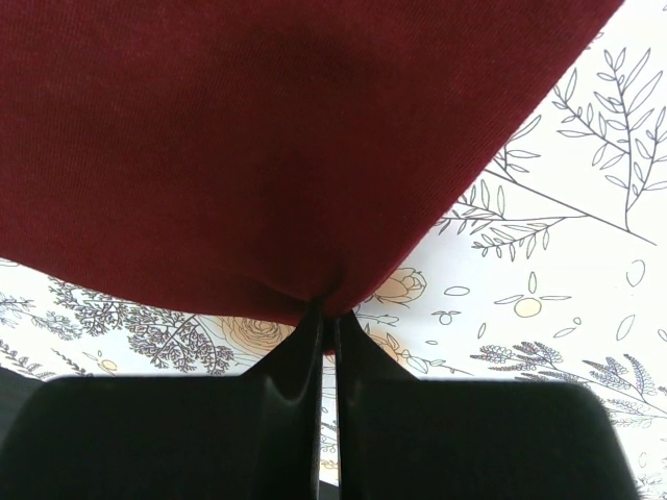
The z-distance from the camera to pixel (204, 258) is 5.5 inches.
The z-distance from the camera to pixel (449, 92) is 3.9 inches.
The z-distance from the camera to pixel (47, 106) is 4.4 inches.
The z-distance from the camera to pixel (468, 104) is 4.0 inches.
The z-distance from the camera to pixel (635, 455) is 7.3 inches.
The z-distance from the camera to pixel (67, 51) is 4.1 inches.
